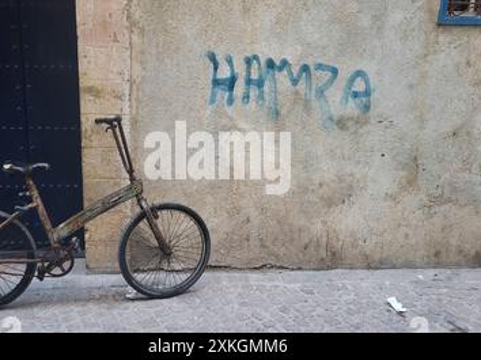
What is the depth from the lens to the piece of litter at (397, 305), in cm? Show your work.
Edge pixels: (388, 297), (403, 312)
True span across the line of sight ≈ 17.2 cm
Apparent span = sqrt((403 - 388)^2 + (312 - 297)^2) = 21 px
Focal length ≈ 460 px
Distance = focal length * true span / apparent span = 460 * 17.2 / 21 = 376.8 cm
